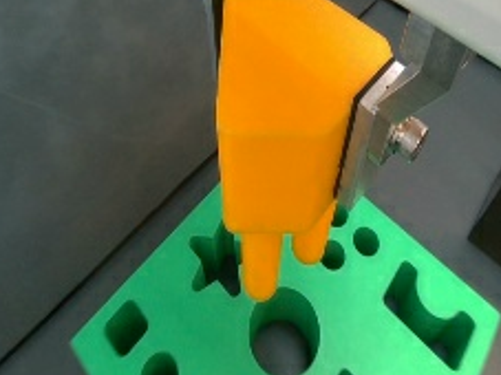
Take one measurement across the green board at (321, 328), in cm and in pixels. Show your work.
Actual size ≈ 30.5 cm
Edge pixels: (82, 328), (495, 328)
Apparent size = 495 - 82 = 413 px
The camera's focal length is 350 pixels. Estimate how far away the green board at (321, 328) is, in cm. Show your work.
Depth = focal length × actual size / apparent size = 350 × 30.5 / 413 = 25.8 cm
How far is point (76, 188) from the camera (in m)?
0.310
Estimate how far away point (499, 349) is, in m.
0.297
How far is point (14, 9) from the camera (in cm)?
28.2
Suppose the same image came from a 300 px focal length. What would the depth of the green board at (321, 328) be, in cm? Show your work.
Depth = focal length × actual size / apparent size = 300 × 30.5 / 413 = 22.2 cm
